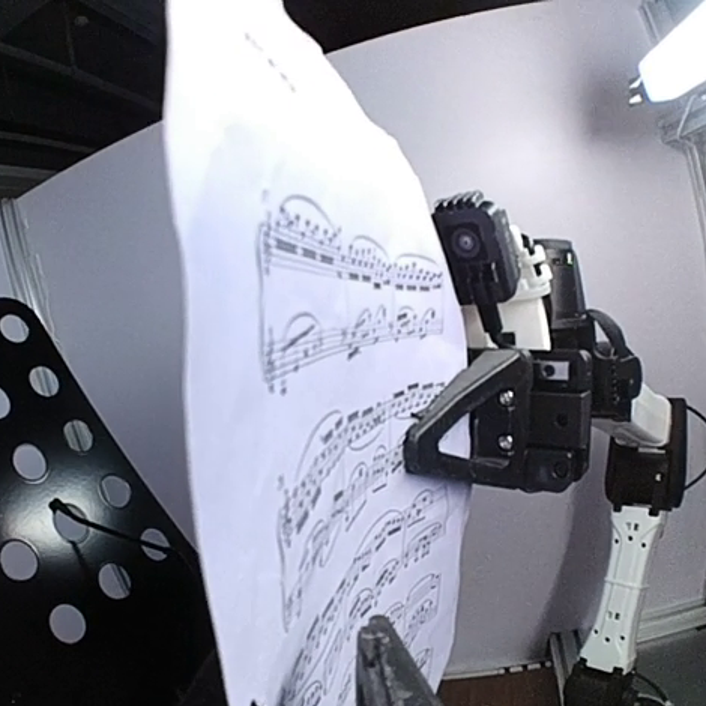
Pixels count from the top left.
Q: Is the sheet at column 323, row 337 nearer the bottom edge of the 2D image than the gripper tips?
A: no
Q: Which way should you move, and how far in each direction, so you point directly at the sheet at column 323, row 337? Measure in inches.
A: right by 0.1 inches / up by 1.8 inches
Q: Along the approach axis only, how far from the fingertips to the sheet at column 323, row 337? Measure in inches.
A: 1.9 inches
